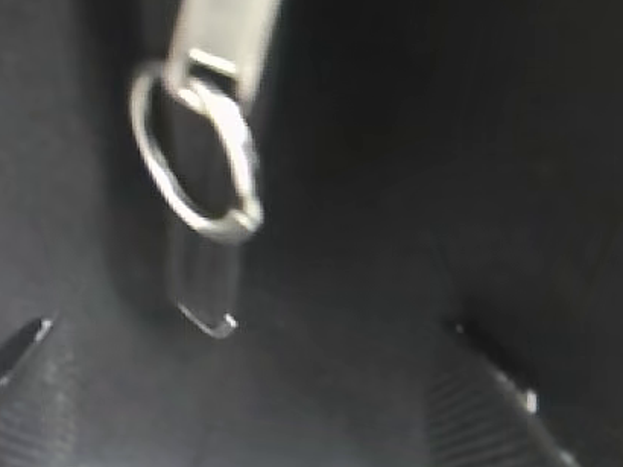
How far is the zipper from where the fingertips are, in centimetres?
Something like 4.8 cm.
